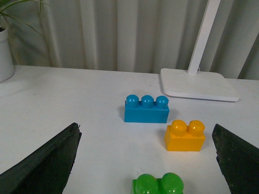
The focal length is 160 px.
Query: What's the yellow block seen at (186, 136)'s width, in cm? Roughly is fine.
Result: Approx. 7 centimeters
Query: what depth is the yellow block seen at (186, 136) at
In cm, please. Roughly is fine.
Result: Approx. 28 centimeters
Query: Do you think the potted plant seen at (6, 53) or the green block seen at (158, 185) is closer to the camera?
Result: The green block
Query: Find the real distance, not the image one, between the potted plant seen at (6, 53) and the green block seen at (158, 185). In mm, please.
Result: Approx. 537 millimeters
